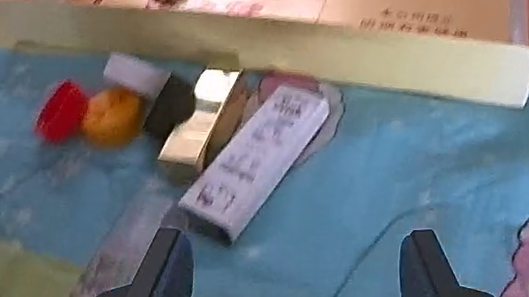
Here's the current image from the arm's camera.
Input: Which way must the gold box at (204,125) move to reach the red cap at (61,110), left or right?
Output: Left.
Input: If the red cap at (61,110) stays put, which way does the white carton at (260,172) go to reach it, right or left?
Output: Left.
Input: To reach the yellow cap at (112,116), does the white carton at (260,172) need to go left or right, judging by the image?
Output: Left.
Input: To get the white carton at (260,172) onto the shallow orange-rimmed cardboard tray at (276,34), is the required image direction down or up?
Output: Up.
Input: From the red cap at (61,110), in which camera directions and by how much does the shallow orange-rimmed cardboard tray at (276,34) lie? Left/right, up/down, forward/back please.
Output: 4.0in to the right, then 1.4in up, then 0.4in forward.
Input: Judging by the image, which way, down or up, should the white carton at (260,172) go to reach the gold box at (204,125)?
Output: Up.
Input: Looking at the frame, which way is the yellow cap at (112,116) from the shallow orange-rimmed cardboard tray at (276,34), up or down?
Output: Down.
